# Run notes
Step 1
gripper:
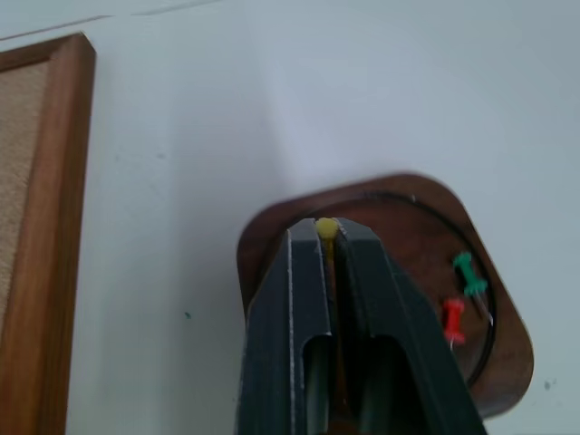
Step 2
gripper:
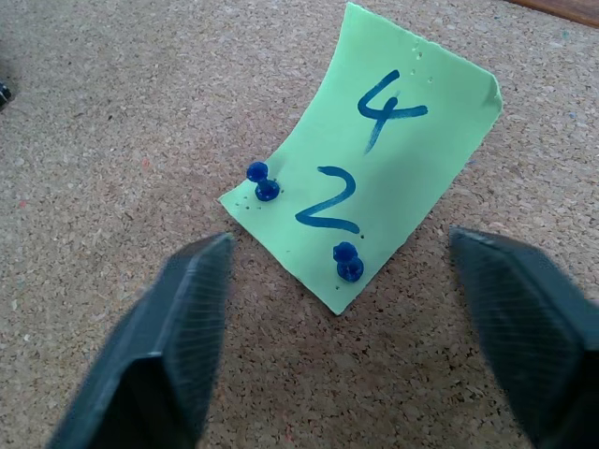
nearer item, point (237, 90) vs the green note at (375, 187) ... the green note at (375, 187)
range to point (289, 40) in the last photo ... 16 cm
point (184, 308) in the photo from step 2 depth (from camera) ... 7 cm
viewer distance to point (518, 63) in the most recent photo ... 14 cm
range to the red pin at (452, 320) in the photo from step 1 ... 13 cm
